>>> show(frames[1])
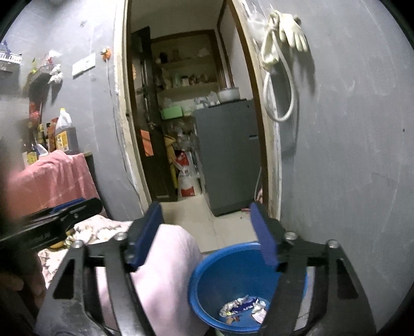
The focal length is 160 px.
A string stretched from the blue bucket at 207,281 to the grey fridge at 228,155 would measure 89.0 centimetres.
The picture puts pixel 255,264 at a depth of 38.3 centimetres.
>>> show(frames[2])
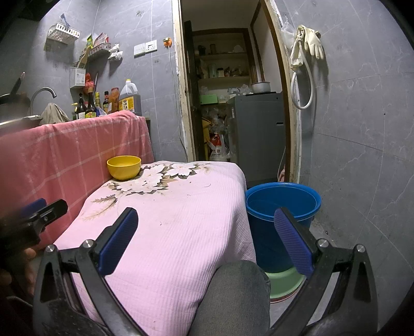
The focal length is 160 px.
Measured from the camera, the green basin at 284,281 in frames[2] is 39.4 centimetres away.
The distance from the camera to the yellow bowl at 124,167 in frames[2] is 50.2 centimetres.
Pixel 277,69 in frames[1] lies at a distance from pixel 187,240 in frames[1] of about 83.0 centimetres.
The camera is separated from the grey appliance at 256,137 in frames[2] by 129.3 centimetres.
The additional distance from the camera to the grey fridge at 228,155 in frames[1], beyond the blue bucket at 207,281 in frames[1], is 79.0 centimetres.
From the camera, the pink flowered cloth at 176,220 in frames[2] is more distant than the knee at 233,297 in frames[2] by 14.1 centimetres.
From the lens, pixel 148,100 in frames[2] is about 91.6 centimetres away.
